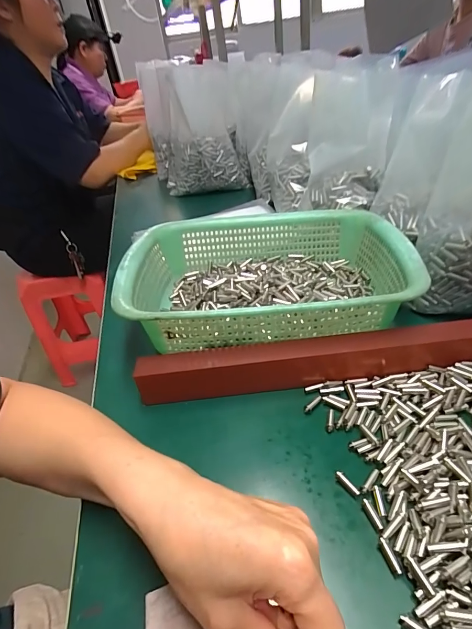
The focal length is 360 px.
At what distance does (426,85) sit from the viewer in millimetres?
439

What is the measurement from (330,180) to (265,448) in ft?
1.30

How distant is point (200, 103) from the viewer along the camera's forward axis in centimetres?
90.9

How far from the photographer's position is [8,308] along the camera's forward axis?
1.42 meters

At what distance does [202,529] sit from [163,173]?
0.98 meters

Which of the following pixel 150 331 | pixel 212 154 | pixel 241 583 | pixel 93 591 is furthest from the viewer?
pixel 212 154

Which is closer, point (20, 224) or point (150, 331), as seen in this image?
point (150, 331)

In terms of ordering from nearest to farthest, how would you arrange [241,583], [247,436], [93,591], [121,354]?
[241,583] < [93,591] < [247,436] < [121,354]

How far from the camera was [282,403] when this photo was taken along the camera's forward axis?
309 millimetres

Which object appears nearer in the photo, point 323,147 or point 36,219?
point 323,147

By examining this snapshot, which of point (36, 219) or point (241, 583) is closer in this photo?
point (241, 583)

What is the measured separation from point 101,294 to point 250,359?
1.16 metres

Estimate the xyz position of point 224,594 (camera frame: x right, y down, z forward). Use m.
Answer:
(-0.005, 0.128, 0.148)

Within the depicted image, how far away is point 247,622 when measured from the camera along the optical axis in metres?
0.15

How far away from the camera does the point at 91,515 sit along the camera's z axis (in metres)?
0.23

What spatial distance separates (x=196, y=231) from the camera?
486 mm

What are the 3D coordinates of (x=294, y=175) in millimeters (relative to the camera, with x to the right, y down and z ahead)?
(101, -230, 632)

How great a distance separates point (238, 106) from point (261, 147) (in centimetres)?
20.2

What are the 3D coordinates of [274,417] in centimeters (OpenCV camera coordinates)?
(3.4, 9.1, 30.0)

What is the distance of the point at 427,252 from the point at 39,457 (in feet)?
1.26

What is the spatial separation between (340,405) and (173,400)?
0.15 meters

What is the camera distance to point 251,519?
0.534 feet

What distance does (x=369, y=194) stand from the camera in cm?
52.0
